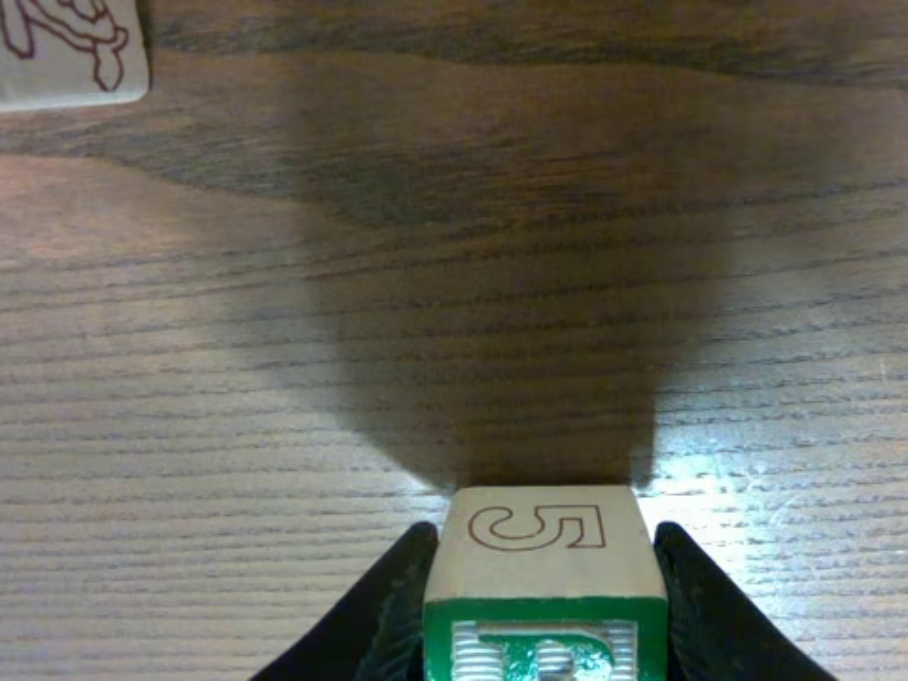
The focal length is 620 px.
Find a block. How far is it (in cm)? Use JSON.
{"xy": [545, 589], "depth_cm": 7.1}
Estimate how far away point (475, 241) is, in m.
0.09
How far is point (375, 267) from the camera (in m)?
0.09
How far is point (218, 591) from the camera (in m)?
0.12
